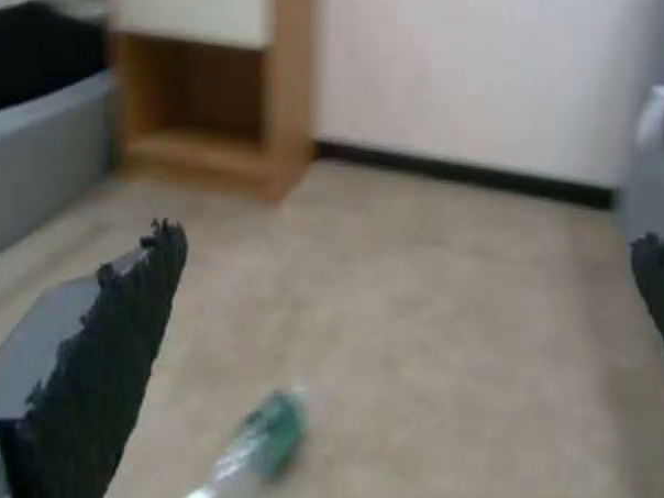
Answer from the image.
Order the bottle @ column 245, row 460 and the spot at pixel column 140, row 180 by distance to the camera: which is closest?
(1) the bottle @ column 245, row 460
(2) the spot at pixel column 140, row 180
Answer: 1
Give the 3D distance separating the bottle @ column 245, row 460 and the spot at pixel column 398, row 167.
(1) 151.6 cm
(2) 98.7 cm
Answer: 2
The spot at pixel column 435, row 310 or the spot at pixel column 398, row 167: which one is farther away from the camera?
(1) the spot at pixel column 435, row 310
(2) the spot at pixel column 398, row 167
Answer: 2
